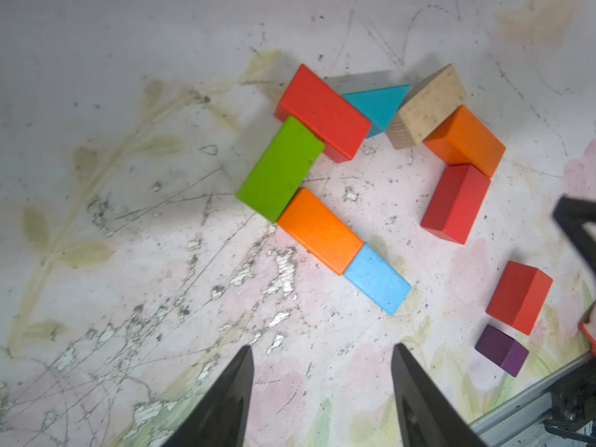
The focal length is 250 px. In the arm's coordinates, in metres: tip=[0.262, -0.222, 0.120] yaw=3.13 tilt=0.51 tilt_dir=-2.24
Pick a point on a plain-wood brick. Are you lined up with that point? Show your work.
Plain-wood brick: at (427, 106)
Where the gripper would land: (279, 277)
Offset right in the image ≈ 0.107 m
Offset up in the image ≈ 0.121 m
Image right, in the arm's axes = (cos(yaw), sin(yaw)) = (cos(3.13), sin(3.13)) = (-1.000, 0.012)
Image up, in the arm's axes = (-sin(yaw), cos(yaw)) = (-0.012, -1.000)
Move = offset right × image right + offset up × image up = 0.107 × (-1.000, 0.012) + 0.121 × (-0.012, -1.000) = (-0.108, -0.120) m
New position = tip + move = (0.262, -0.222) + (-0.108, -0.120) = (0.154, -0.342) m
Distance to move = √((-0.108)² + (-0.120)²) = 0.161 m
Lined up (within 0.02 m)? 0.161 ≥ 0.02, so no
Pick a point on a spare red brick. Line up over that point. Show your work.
Spare red brick: at (519, 295)
Where the gripper would land: (279, 277)
Offset right in the image ≈ 0.233 m
Offset up in the image ≈ -0.034 m
Image right, in the arm's axes = (cos(yaw), sin(yaw)) = (cos(3.13), sin(3.13)) = (-1.000, 0.012)
Image up, in the arm's axes = (-sin(yaw), cos(yaw)) = (-0.012, -1.000)
Move = offset right × image right + offset up × image up = 0.233 × (-1.000, 0.012) + (-0.034) × (-0.012, -1.000) = (-0.233, 0.037) m
New position = tip + move = (0.262, -0.222) + (-0.233, 0.037) = (0.029, -0.185) m
Distance to move = √((-0.233)² + 0.037²) = 0.236 m
Already lined up (within 0.02 m)? 0.236 ≥ 0.02, so no
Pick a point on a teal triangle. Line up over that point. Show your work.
Teal triangle: at (377, 104)
Where the gripper would land: (279, 277)
Offset right in the image ≈ 0.065 m
Offset up in the image ≈ 0.119 m
Image right, in the arm's axes = (cos(yaw), sin(yaw)) = (cos(3.13), sin(3.13)) = (-1.000, 0.012)
Image up, in the arm's axes = (-sin(yaw), cos(yaw)) = (-0.012, -1.000)
Move = offset right × image right + offset up × image up = 0.065 × (-1.000, 0.012) + 0.119 × (-0.012, -1.000) = (-0.066, -0.118) m
New position = tip + move = (0.262, -0.222) + (-0.066, -0.118) = (0.196, -0.340) m
Distance to move = √((-0.066)² + (-0.118)²) = 0.135 m
Already lined up (within 0.02 m)? 0.135 ≥ 0.02, so no
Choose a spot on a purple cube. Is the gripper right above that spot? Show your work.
Purple cube: at (501, 349)
Where the gripper would land: (279, 277)
Offset right in the image ≈ 0.217 m
Offset up in the image ≈ -0.085 m
Image right, in the arm's axes = (cos(yaw), sin(yaw)) = (cos(3.13), sin(3.13)) = (-1.000, 0.012)
Image up, in the arm's axes = (-sin(yaw), cos(yaw)) = (-0.012, -1.000)
Move = offset right × image right + offset up × image up = 0.217 × (-1.000, 0.012) + (-0.085) × (-0.012, -1.000) = (-0.216, 0.088) m
New position = tip + move = (0.262, -0.222) + (-0.216, 0.088) = (0.046, -0.134) m
Distance to move = √((-0.216)² + 0.088²) = 0.233 m
Lined up (within 0.02 m)? 0.233 ≥ 0.02, so no
